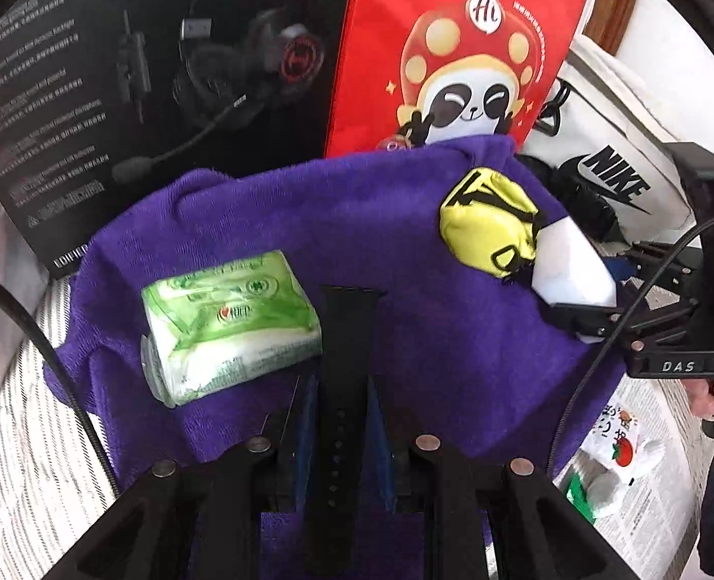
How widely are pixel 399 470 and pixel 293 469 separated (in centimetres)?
2.7

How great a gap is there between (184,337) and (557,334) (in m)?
0.224

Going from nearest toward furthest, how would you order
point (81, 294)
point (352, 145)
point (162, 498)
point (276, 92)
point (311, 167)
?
point (162, 498) → point (81, 294) → point (276, 92) → point (311, 167) → point (352, 145)

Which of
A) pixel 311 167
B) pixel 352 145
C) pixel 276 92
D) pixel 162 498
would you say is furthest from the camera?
pixel 352 145

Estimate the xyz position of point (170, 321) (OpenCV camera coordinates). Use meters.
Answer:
(-0.080, 0.013, 0.116)

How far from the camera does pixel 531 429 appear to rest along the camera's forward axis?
0.470 ft

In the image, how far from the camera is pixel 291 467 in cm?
6.8

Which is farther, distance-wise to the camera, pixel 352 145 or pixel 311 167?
pixel 352 145

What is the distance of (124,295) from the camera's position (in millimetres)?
124

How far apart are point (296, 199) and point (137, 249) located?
9.6cm

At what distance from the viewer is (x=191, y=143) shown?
0.139 meters

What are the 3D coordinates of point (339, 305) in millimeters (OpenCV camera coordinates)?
(-7, 6, 122)

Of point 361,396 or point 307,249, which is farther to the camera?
point 307,249

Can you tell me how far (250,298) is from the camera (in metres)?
0.130

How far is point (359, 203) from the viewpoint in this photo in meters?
0.202

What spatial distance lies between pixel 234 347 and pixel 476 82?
0.240 m

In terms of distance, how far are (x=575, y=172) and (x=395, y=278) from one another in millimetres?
274

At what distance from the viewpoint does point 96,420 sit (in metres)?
0.108

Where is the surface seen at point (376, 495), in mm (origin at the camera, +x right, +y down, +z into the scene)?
(10, 90, 115)

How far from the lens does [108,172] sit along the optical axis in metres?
0.117

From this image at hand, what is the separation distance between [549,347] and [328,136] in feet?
0.667

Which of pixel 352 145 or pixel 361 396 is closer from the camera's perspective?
pixel 361 396

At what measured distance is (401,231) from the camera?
0.202 m
